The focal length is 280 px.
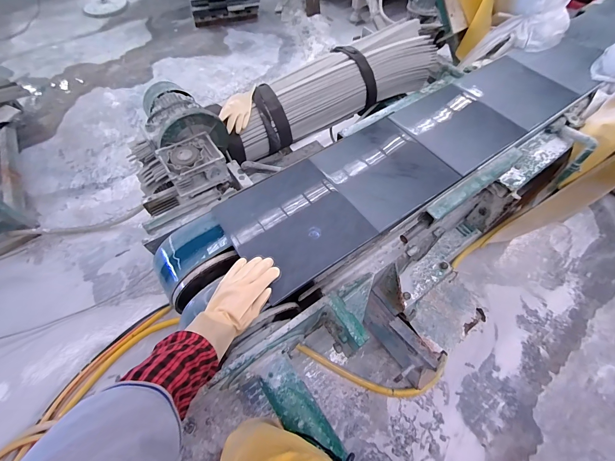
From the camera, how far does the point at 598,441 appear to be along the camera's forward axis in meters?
1.14

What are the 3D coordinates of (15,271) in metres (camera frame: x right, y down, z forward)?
(-1.325, 0.185, 1.290)

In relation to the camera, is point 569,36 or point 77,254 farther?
point 77,254

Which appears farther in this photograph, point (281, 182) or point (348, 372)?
point (348, 372)

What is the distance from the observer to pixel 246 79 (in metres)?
2.12

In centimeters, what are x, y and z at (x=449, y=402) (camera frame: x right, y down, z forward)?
(59.1, 71.6, 118.5)

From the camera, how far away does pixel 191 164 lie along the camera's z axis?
28.89 inches

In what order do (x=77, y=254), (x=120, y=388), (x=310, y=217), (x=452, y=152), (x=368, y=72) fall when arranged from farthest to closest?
(x=77, y=254) → (x=368, y=72) → (x=452, y=152) → (x=310, y=217) → (x=120, y=388)

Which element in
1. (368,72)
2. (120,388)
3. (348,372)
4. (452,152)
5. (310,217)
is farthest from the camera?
(348,372)

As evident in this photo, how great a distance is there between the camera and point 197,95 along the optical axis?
6.680 feet

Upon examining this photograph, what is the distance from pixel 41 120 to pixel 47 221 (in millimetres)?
750

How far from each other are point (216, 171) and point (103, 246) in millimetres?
1036

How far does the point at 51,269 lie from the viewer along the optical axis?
1347mm

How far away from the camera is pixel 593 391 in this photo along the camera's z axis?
1229 millimetres

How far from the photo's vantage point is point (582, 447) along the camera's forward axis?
113.4 centimetres

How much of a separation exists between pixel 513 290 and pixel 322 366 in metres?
1.04

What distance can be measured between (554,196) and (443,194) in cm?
69.8

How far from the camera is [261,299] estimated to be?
1.940ft

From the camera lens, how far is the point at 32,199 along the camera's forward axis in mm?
1442

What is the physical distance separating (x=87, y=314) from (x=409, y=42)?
175.0cm

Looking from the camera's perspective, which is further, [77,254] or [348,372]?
[77,254]

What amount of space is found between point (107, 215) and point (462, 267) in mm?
1883

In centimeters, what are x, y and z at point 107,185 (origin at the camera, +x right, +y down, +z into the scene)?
(-114.7, -26.1, 163.4)
